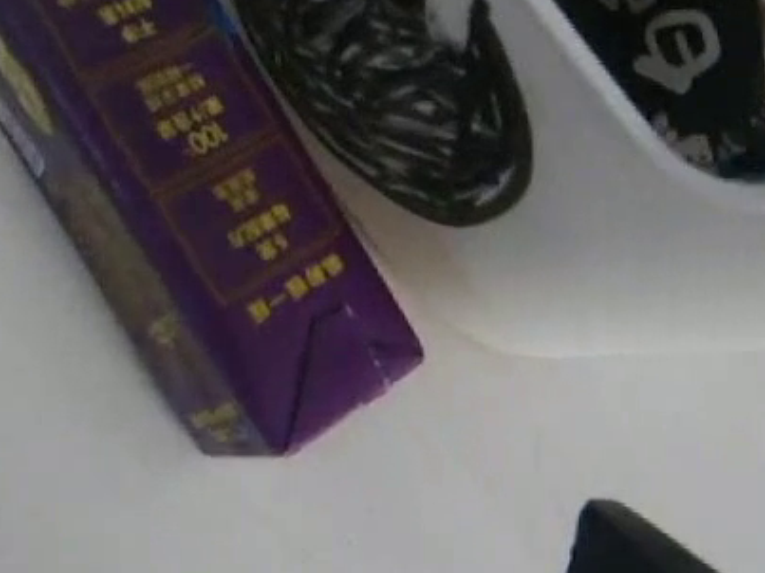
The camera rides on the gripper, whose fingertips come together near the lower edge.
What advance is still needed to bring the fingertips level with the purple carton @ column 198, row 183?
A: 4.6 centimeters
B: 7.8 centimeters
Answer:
A
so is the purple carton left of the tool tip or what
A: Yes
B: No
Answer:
A
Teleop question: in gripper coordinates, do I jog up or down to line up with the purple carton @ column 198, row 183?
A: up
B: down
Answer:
A
